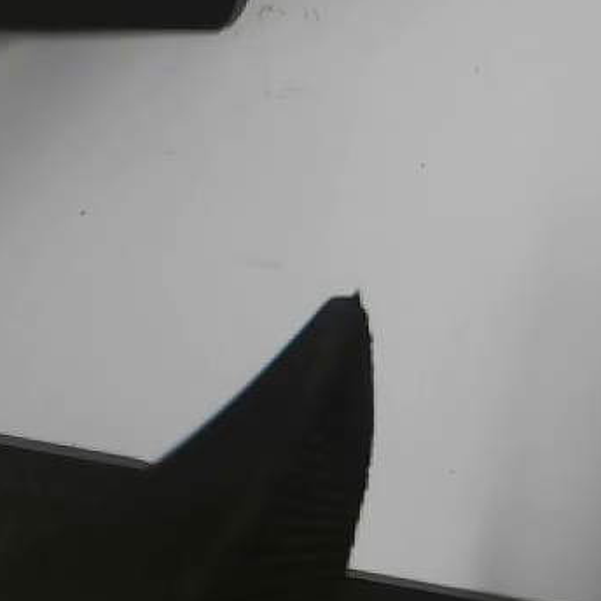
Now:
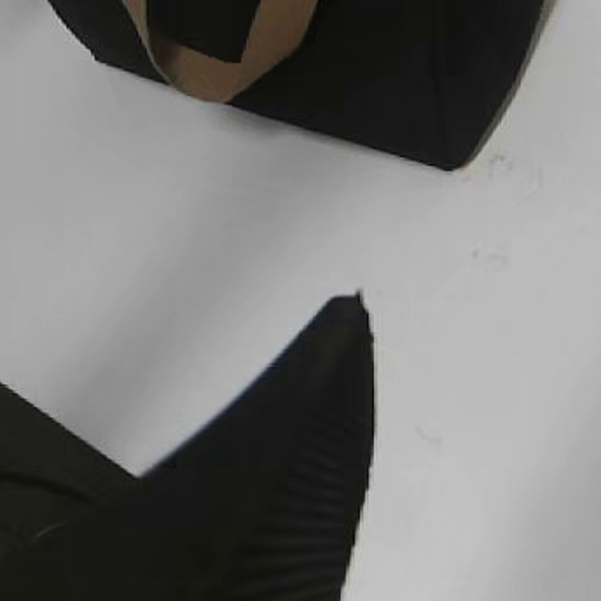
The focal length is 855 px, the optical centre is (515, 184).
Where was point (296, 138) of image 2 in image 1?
[24, 40]
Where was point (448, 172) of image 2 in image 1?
[214, 31]
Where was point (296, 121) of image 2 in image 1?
[19, 14]
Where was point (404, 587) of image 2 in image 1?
hidden
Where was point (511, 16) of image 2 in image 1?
out of view
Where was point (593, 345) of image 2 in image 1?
[415, 131]
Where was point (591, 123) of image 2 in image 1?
out of view
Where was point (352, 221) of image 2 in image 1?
[112, 95]
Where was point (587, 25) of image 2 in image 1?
out of view
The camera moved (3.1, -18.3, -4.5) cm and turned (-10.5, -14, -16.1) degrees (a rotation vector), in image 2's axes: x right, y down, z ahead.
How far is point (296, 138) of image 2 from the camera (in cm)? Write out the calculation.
Match in image 1: (24, 40)
Lens distortion: small
Corrected for the turn = (24, 40) rotated by (10.5, 14, 16.1) degrees = (326, -205)
Disparity in y = -205 − 138 = -343 px
Pixels from centre = -205 − 184 = -389 px
Depth = (focal length × move down − pixels from centre × move ahead) / disparity = (855 × (-18.3) − (-389) × (-4.5)) / (-343) = (-15646.5 − 1750.5) / (-343) = -17397 / (-343) = 50.7 cm
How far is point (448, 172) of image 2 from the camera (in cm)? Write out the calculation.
Match in image 1: (214, 31)
Lens distortion: small
Corrected for the turn = (214, 31) rotated by (10.5, 14, 16.1) degrees = (497, -176)
Disparity in y = -176 − 172 = -348 px
Pixels from centre = -176 − 184 = -360 px
Depth = (focal length × move down − pixels from centre × move ahead) / disparity = (855 × (-18.3) − (-360) × (-4.5)) / (-348) = (-15646.5 − 1620) / (-348) = -17266.5 / (-348) = 49.6 cm
